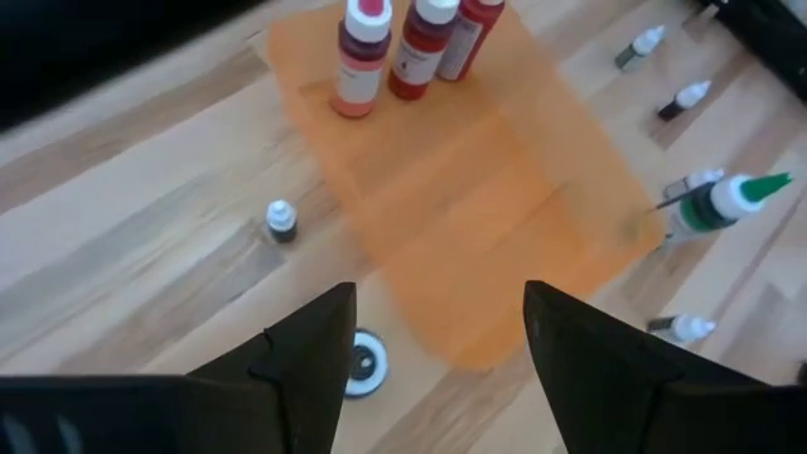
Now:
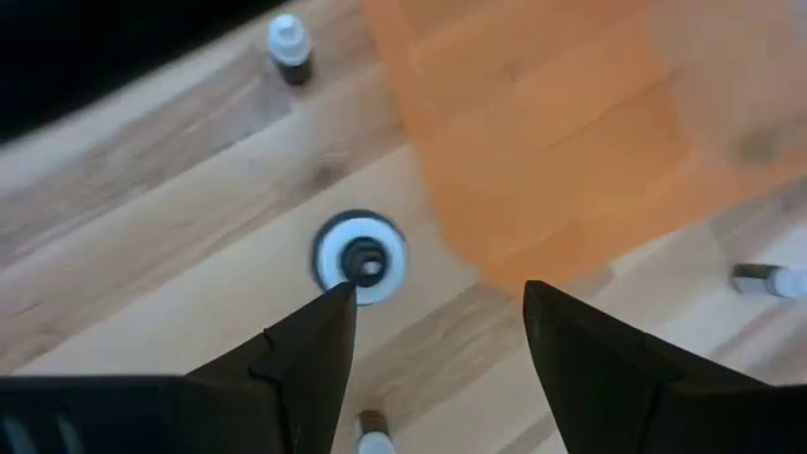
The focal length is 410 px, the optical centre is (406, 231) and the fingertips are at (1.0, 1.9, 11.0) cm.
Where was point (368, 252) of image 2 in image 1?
[360, 353]
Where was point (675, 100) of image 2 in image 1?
[567, 205]
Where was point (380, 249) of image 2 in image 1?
[368, 350]
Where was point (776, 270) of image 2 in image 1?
[673, 320]
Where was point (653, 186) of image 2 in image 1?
[568, 271]
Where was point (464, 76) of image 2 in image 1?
[408, 212]
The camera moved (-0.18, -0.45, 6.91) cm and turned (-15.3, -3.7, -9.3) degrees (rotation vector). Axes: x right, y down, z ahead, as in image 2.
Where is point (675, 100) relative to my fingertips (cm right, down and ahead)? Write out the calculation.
Same point in image 1: (567, 205)
Lens distortion: small
With the camera's turn undone = (567, 205) rotated by (15.3, 3.7, 9.3) degrees = (618, 120)
Parallax in x = 618 − 675 = -57 px
Pixels from centre = 618 − 406 = 212 px
Depth = (focal length × move right − pixels from centre × move ahead) / parallax = (410 × (-0.18) − 212 × 6.91) / (-57) = (-73.8 − 1464.92) / (-57) = -1538.72 / (-57) = 27.0 cm
Right of the camera ≈ 17.9 cm
Down from the camera ≈ -8.8 cm
Offset = (right, down, depth) − fingertips = (17.9, -8.8, 27.0) − (1.0, 1.9, 11.0) = (16.9, -10.7, 16.0) cm
Between the fingers? no
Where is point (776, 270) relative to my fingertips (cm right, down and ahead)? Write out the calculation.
Same point in image 1: (673, 320)
Lens distortion: small
With the camera's turn undone = (673, 320) rotated by (15.3, 3.7, 9.3) degrees = (692, 255)
Parallax in x = 692 − 776 = -84 px
Pixels from centre = 692 − 406 = 286 px
Depth = (focal length × move right − pixels from centre × move ahead) / parallax = (410 × (-0.18) − 286 × 6.91) / (-84) = (-73.8 − 1976.26) / (-84) = -2050.06 / (-84) = 24.4 cm
Right of the camera ≈ 22.4 cm
Down from the camera ≈ 2.4 cm
Offset = (right, down, depth) − fingertips = (22.4, 2.4, 24.4) − (1.0, 1.9, 11.0) = (21.4, 0.5, 13.4) cm
Between the fingers? no
